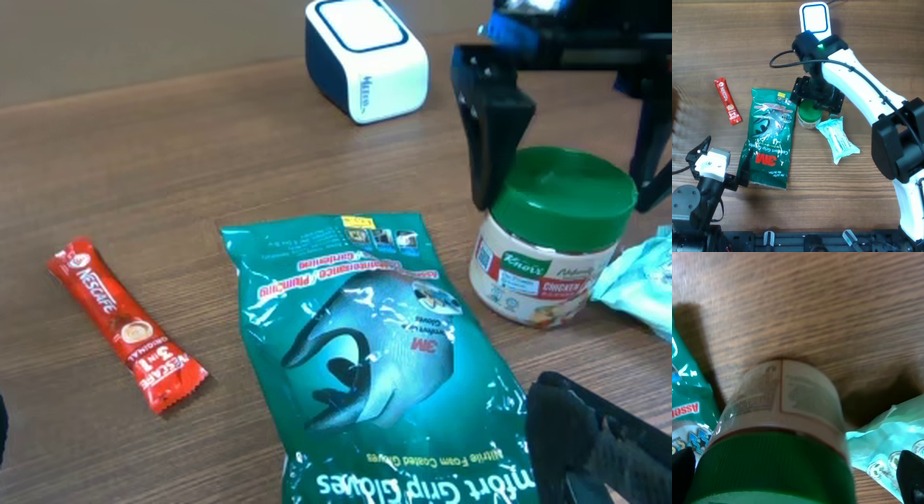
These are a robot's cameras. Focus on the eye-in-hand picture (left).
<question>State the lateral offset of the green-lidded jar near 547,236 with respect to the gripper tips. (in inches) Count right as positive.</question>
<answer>5.6</answer>
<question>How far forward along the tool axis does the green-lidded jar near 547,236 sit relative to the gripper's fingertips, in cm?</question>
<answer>15.6</answer>
